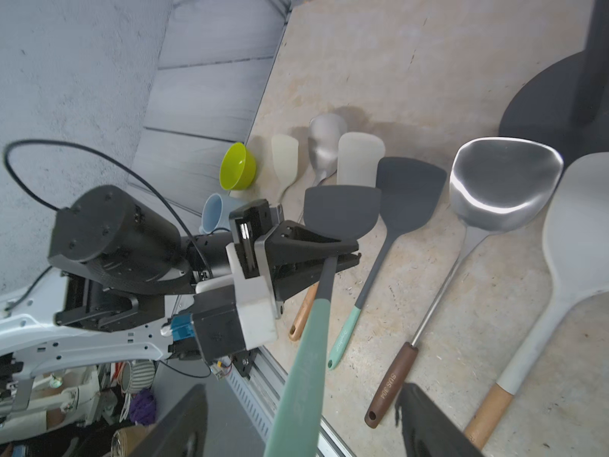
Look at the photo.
Quick one: point x=99, y=196 or point x=442, y=429, which is farther out from the camera?
point x=99, y=196

At what distance from the camera does point x=571, y=290 appear?
23.7 cm

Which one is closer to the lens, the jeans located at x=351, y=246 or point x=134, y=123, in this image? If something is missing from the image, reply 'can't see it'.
can't see it

In this picture, how far from the camera is the spatula located at x=306, y=352? If something is missing from the image, reply 'can't see it'.
12.2 cm

